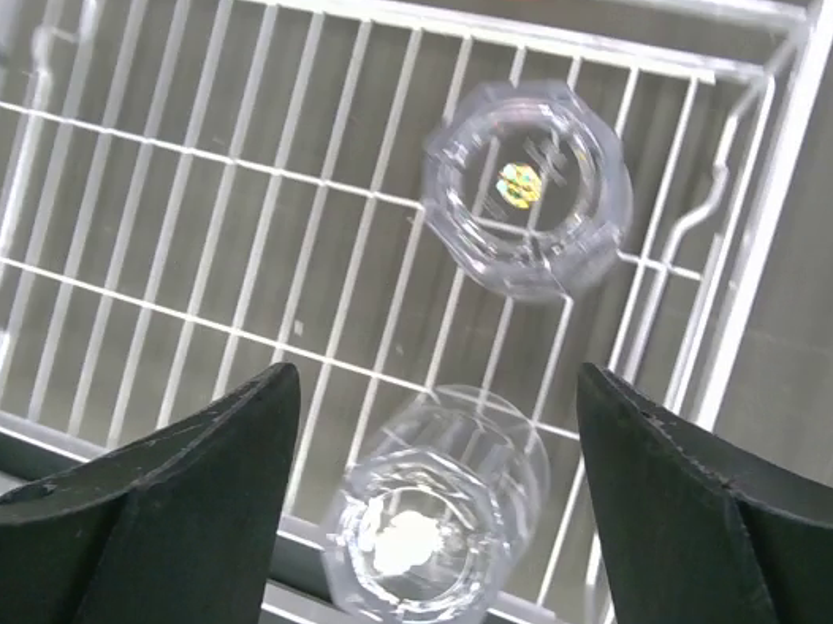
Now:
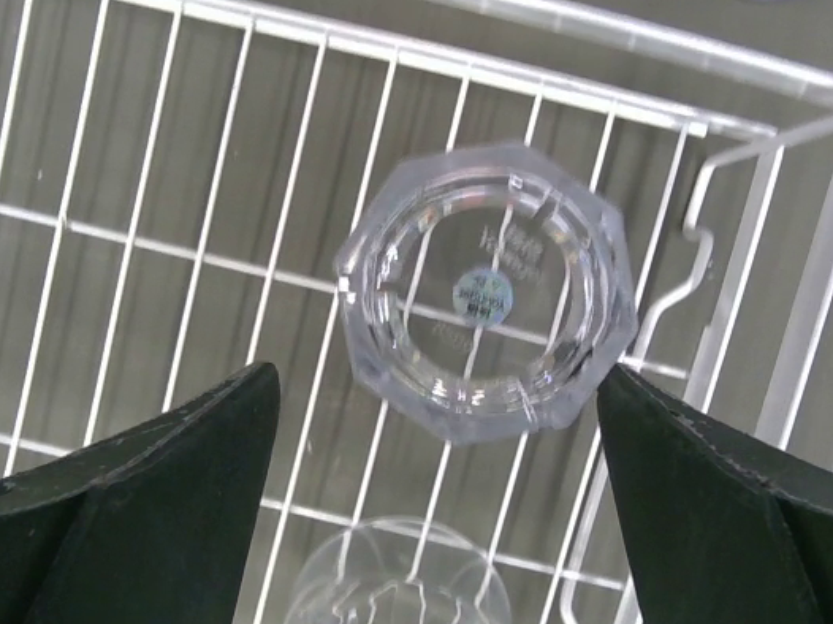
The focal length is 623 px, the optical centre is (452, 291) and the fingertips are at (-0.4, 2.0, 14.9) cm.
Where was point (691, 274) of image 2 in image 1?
[707, 200]
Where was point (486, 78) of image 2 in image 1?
[538, 44]
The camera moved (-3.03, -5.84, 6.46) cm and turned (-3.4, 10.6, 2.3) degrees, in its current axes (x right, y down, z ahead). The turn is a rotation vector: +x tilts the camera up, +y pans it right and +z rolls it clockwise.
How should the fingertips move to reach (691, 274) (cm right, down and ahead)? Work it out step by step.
In image 1: (707, 200)
Lens distortion: small
With the camera's turn undone = (707, 200) rotated by (3.4, -10.6, -2.3) degrees = (578, 160)
Disparity in y = 160 - 274 = -114 px
Pixels from centre = 160 - 291 = -131 px
Depth = (focal length * move down - pixels from centre * move ahead) / disparity = (623 * (-5.84) - (-131) * 6.46) / (-114) = (-3638.32 - (-846.26)) / (-114) = -2792.06 / (-114) = 24.5 cm
Right of the camera = (x - centre x) * depth / focal length = (691 - 452) * 24.5 / 623 = 9.4 cm
Down from the camera = (y - centre y) * depth / focal length = (274 - 291) * 24.5 / 623 = -0.7 cm
From the fingertips = (right, down, depth) - fingertips = (9.4, -0.7, 24.5) - (-0.4, 2.0, 14.9) = (9.8, -2.7, 9.6) cm
Between the fingers? no
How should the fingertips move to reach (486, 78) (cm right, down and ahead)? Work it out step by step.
In image 1: (538, 44)
Lens distortion: small
With the camera's turn undone = (538, 44) rotated by (3.4, -10.6, -2.3) degrees = (412, 1)
Disparity in y = 1 - 78 = -77 px
Pixels from centre = 1 - 291 = -290 px
Depth = (focal length * move down - pixels from centre * move ahead) / disparity = (623 * (-5.84) - (-290) * 6.46) / (-77) = (-3638.32 - (-1873.4)) / (-77) = -1764.92 / (-77) = 22.9 cm
Right of the camera = (x - centre x) * depth / focal length = (486 - 452) * 22.9 / 623 = 1.2 cm
Down from the camera = (y - centre y) * depth / focal length = (78 - 291) * 22.9 / 623 = -7.8 cm
From the fingertips = (right, down, depth) - fingertips = (1.2, -7.8, 22.9) - (-0.4, 2.0, 14.9) = (1.6, -9.8, 8.0) cm
Between the fingers? no
